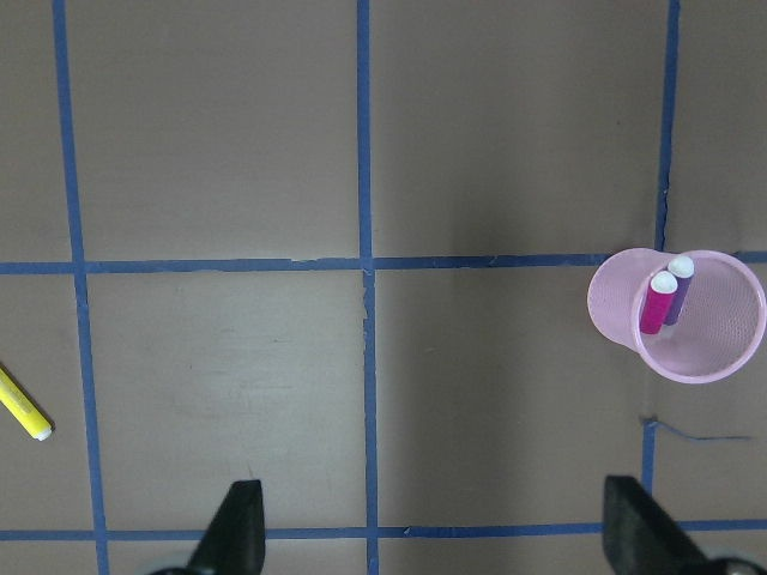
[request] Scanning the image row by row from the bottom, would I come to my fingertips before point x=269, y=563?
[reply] No.
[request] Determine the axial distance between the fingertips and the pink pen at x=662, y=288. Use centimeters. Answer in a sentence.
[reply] For the fingertips to be even with the pink pen at x=662, y=288, the arm must advance 20.4 centimeters.
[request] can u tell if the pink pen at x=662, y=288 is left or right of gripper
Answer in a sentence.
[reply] Relative to the gripper, the pink pen at x=662, y=288 is on the right.
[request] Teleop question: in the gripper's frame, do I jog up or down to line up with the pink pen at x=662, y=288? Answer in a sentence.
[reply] In the gripper's frame, pointing straight at the pink pen at x=662, y=288 requires the gripper to move up.
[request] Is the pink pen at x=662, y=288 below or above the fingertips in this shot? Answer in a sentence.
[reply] The pink pen at x=662, y=288 appears above the fingertips in the shot.
